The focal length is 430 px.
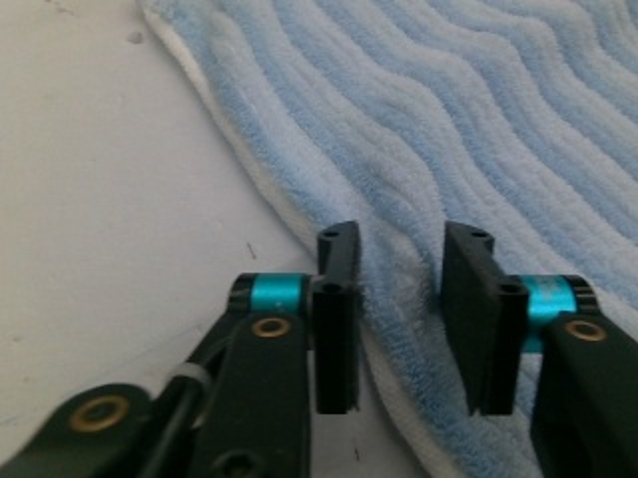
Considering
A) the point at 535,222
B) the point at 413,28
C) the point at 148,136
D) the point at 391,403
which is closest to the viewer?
the point at 391,403

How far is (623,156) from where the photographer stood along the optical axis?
0.425 ft

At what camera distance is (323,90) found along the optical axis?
149 millimetres

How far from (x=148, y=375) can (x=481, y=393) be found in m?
0.08

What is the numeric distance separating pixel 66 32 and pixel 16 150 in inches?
2.22

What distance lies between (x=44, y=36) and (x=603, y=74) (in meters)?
0.20

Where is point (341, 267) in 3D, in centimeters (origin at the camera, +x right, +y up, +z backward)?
(0.4, -0.5, -7.8)

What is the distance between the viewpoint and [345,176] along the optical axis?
0.430 ft

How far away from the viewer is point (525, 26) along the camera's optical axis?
0.16m

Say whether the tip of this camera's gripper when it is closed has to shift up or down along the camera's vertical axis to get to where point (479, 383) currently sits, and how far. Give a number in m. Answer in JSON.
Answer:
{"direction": "down", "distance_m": 0.018}

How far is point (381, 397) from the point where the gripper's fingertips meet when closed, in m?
0.03

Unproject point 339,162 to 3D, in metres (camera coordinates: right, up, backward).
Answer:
(0.007, 0.024, -0.134)

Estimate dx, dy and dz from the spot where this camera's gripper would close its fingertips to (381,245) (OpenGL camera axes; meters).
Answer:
(-0.005, 0.006, 0.012)

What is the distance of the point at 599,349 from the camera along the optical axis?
6.1cm

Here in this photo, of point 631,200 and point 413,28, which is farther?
point 413,28

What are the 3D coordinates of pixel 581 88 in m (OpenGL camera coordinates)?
(0.093, 0.053, -0.145)

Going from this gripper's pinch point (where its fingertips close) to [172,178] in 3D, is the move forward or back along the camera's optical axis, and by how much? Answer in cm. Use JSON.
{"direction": "forward", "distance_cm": 2.2}

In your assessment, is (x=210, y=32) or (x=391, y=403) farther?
(x=210, y=32)

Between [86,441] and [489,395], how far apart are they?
2.34 inches

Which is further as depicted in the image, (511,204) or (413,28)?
(413,28)

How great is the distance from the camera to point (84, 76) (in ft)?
0.52

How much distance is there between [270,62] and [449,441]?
0.13 m

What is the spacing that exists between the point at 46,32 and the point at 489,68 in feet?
0.54

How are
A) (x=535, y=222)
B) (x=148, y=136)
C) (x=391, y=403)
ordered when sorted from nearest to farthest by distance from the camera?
(x=391, y=403)
(x=535, y=222)
(x=148, y=136)

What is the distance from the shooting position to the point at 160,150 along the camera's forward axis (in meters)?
0.14

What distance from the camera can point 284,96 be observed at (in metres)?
0.15

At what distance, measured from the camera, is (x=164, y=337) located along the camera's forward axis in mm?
110
